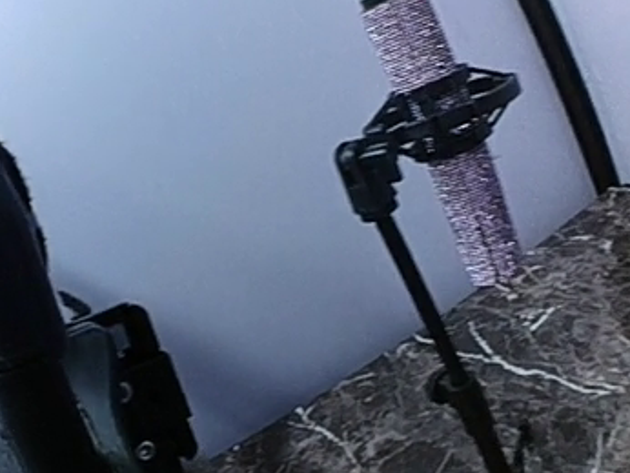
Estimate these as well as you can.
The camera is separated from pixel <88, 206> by 64.9 centimetres.
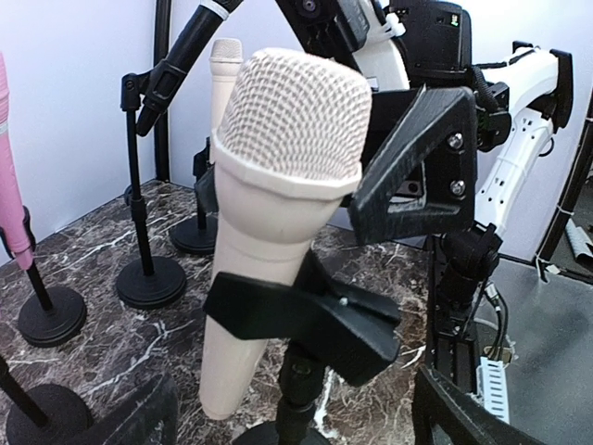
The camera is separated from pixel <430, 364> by 36.7 centimetres.
